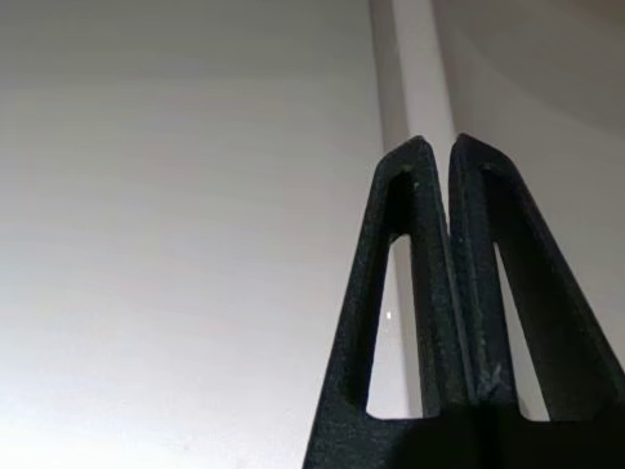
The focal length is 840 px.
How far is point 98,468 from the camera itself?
268mm

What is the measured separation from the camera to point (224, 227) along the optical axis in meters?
0.33

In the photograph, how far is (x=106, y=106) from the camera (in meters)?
0.37

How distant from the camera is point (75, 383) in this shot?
28.8cm

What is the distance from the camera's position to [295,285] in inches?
12.10

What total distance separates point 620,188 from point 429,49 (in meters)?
0.14

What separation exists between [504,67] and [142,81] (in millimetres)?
171

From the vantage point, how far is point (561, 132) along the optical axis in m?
0.40

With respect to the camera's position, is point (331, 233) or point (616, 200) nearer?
point (331, 233)

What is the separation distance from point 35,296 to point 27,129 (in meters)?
0.09

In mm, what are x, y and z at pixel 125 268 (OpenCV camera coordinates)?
(-69, 13, 316)

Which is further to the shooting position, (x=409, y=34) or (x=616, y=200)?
(x=616, y=200)

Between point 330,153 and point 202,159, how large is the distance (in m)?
0.05

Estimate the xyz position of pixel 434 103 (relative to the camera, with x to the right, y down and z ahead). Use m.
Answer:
(0.041, -0.044, 0.281)

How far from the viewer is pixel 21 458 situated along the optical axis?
27.2 centimetres

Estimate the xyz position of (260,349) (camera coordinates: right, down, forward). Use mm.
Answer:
(-18, 40, 292)

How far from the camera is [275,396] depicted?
28.1 cm

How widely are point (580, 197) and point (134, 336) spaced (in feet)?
0.68

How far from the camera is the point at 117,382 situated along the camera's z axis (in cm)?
28.7

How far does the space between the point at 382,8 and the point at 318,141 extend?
62 millimetres
